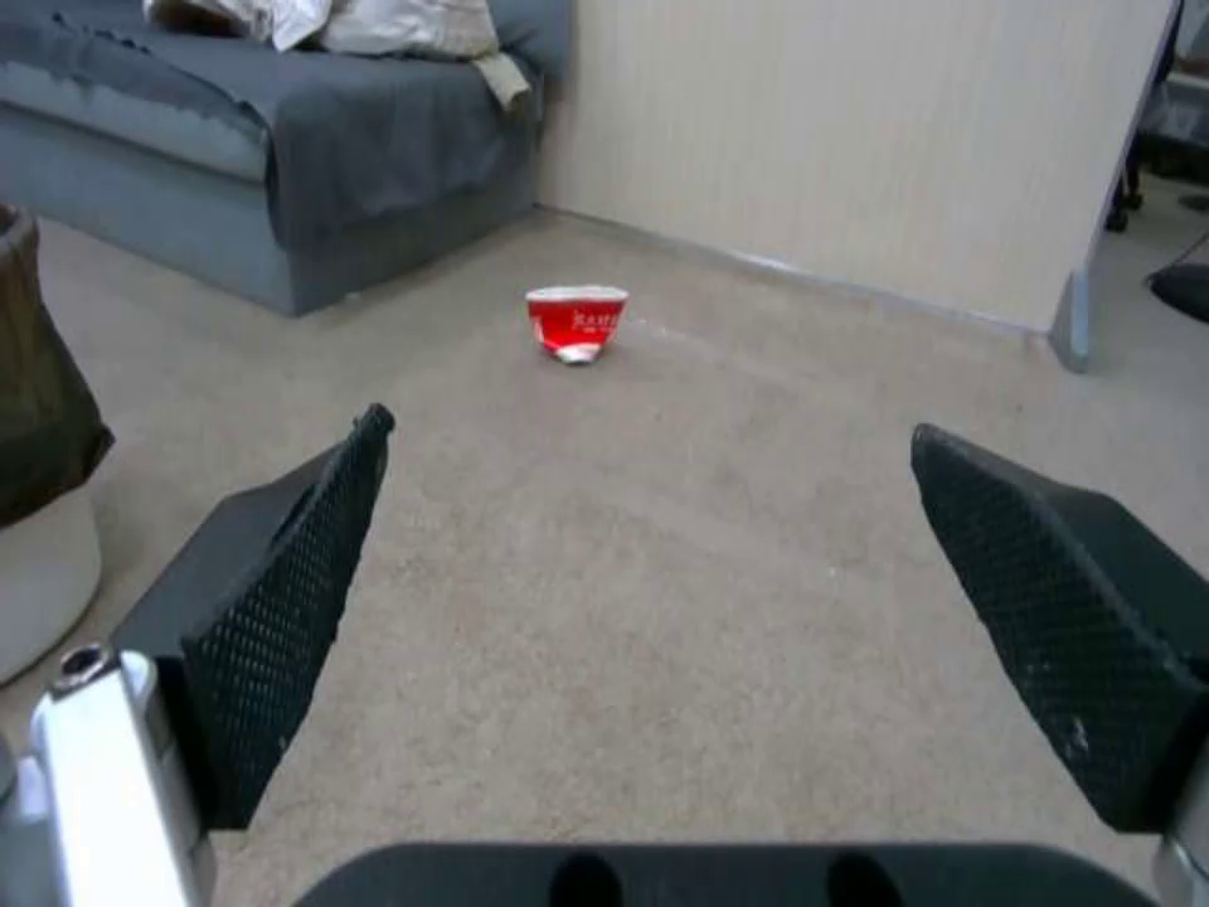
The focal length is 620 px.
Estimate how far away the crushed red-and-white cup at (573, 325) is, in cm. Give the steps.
True span ≈ 13.4 cm
Edge pixels: (533, 325), (617, 325)
Apparent span = 617 − 533 = 84 px
Depth = focal length × true span / apparent span = 620 × 13.4 / 84 = 98.9 cm
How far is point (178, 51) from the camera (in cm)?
99.9
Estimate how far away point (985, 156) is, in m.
1.183
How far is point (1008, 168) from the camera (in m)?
1.175
